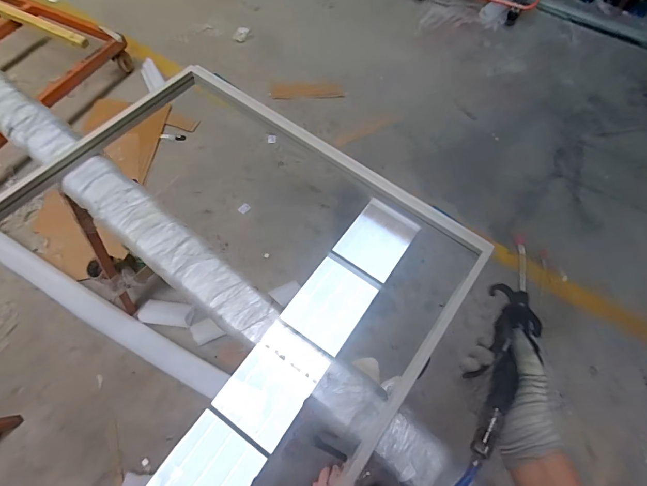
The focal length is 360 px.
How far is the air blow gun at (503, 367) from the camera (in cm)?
45.6
